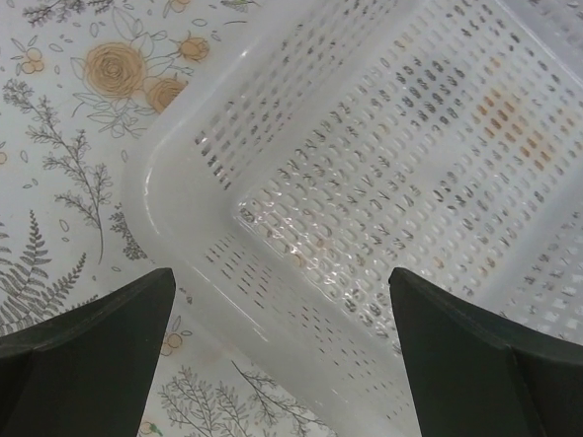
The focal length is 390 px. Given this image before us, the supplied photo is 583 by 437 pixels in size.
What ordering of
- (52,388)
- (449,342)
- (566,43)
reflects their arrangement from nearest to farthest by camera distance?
(52,388)
(449,342)
(566,43)

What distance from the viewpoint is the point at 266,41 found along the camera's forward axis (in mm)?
173

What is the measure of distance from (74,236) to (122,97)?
98mm

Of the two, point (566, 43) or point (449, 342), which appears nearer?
point (449, 342)

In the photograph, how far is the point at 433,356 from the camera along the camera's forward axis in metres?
0.11

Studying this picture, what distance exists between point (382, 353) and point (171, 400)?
14.9cm

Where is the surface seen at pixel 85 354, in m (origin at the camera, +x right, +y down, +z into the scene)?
(-0.045, 0.030, 0.083)

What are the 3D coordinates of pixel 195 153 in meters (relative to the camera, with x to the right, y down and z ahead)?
(-0.045, -0.031, 0.183)

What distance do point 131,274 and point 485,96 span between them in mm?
297

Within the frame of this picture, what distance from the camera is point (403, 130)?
0.969 ft

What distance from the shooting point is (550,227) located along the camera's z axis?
0.31 m

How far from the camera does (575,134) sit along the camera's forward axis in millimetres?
323

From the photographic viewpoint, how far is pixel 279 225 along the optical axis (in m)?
0.27

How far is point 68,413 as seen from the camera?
0.252 feet

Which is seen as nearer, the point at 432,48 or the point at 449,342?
the point at 449,342

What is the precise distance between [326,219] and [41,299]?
7.71 inches

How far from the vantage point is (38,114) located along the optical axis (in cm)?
25.1

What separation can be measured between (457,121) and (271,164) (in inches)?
5.91

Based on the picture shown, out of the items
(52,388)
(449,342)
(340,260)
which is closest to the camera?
(52,388)

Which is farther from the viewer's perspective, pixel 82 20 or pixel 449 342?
pixel 82 20

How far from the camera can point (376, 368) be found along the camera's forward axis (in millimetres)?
252

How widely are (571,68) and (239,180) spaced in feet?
0.96

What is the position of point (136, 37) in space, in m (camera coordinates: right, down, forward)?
(-0.107, -0.124, 0.266)
